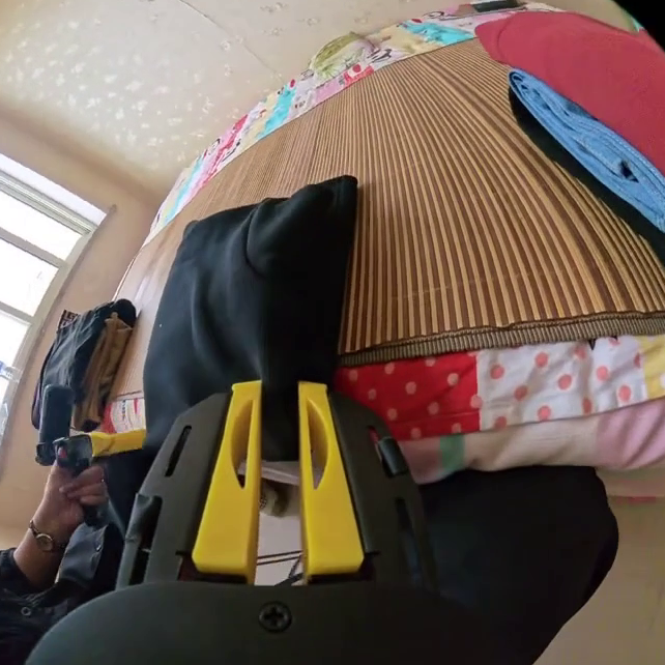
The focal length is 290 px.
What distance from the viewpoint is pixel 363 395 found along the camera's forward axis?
0.769 feet

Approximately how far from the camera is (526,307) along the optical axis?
19.6cm

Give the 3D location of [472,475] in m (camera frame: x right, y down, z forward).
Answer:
(0.113, 0.102, 0.197)

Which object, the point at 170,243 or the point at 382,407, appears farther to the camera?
the point at 170,243

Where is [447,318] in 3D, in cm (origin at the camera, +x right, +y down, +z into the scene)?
(9.0, -1.3, 22.3)

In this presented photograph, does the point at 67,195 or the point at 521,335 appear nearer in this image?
the point at 521,335

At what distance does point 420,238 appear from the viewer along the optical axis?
11.25 inches

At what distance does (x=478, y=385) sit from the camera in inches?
7.60

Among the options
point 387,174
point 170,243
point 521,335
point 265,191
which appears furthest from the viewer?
point 170,243

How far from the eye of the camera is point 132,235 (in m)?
1.892

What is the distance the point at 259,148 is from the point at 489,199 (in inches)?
34.13

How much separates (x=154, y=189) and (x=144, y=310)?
1.885 meters

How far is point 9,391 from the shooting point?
1.058 m

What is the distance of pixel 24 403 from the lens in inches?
42.47

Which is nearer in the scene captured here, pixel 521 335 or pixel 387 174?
pixel 521 335

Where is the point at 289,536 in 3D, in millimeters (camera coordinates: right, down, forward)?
(-124, 697, 839)

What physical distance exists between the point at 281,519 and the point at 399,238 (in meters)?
0.993

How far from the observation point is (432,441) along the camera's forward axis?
0.208 metres

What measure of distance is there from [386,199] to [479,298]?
191mm

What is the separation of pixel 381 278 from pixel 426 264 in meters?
0.044

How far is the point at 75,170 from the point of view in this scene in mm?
1570

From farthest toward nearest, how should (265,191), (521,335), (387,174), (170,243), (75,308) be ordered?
(75,308)
(170,243)
(265,191)
(387,174)
(521,335)
